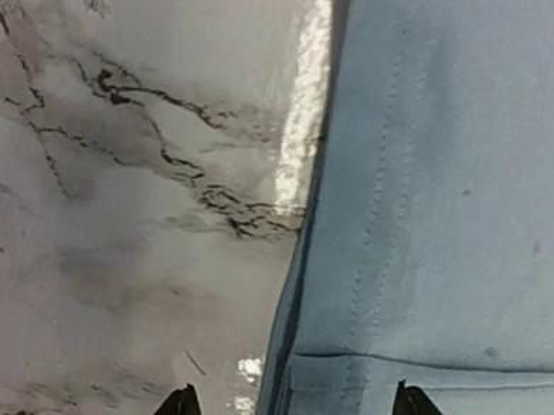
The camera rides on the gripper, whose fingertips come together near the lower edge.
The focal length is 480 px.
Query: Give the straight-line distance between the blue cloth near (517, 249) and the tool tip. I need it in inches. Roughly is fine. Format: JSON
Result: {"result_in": 3}
